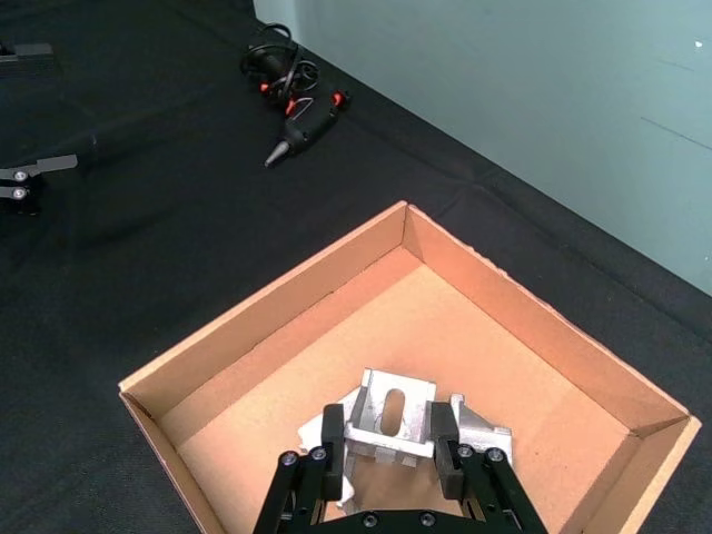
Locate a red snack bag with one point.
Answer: no red snack bag visible
